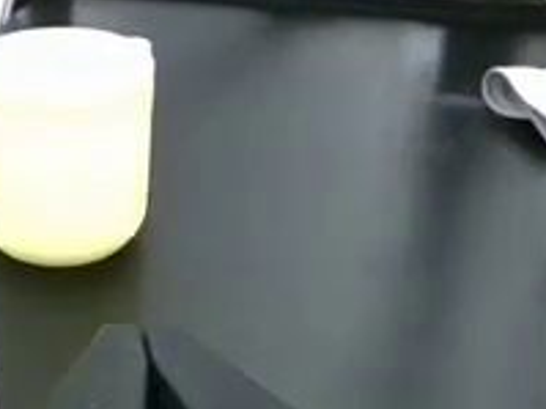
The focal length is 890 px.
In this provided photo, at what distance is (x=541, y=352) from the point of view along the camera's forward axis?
39.1cm

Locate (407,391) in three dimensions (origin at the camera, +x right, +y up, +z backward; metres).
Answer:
(0.048, -0.072, -0.362)

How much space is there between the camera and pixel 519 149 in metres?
0.543

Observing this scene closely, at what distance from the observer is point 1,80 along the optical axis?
35.9 centimetres

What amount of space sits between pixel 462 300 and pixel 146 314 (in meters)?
0.137

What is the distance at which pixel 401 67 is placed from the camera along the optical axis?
2.101 feet

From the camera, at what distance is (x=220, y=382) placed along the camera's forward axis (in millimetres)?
87

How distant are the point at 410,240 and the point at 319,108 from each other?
0.146m

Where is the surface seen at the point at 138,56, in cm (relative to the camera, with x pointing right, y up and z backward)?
(-6.0, 6.6, -39.2)

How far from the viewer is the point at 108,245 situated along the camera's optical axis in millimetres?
407

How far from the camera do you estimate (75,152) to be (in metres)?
0.371

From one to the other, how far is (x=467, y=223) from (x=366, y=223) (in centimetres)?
4.9

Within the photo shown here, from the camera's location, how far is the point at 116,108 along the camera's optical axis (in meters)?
0.373

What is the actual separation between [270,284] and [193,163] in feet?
0.383

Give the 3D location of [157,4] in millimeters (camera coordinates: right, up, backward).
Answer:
(-95, 164, -728)

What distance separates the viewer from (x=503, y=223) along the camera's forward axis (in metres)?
0.475

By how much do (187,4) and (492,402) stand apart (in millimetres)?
462
